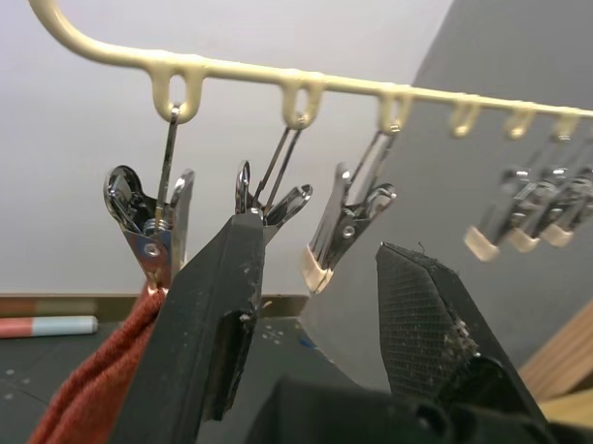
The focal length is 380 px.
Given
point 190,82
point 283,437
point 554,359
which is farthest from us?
point 554,359

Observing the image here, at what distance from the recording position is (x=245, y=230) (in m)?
0.09

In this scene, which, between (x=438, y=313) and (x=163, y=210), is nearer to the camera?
(x=438, y=313)

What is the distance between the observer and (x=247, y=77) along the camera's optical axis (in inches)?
4.95

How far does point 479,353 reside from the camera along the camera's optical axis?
0.209ft

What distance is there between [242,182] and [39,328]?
1025mm

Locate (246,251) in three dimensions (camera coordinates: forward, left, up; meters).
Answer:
(0.080, 0.011, -0.006)

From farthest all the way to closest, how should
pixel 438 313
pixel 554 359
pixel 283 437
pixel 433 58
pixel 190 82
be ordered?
pixel 433 58 → pixel 554 359 → pixel 190 82 → pixel 438 313 → pixel 283 437

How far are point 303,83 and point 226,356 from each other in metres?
0.10

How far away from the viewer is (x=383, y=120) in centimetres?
17.1

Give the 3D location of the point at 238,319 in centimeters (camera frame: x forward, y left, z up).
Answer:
(6.6, 1.0, -1.7)

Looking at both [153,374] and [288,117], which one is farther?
[288,117]

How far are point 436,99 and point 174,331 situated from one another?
158mm

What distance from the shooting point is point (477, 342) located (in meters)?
0.07

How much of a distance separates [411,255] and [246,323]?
4.6 centimetres

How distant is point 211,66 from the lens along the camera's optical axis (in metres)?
0.12

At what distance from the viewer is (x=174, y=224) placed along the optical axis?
0.13 m

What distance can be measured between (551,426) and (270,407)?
0.130ft

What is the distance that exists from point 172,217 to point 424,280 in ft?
0.28

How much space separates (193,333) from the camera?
2.42 inches

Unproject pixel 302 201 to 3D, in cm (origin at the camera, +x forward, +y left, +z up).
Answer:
(15.9, -0.2, 0.8)

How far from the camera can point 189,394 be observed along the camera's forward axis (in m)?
0.06

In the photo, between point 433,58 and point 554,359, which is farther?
point 433,58
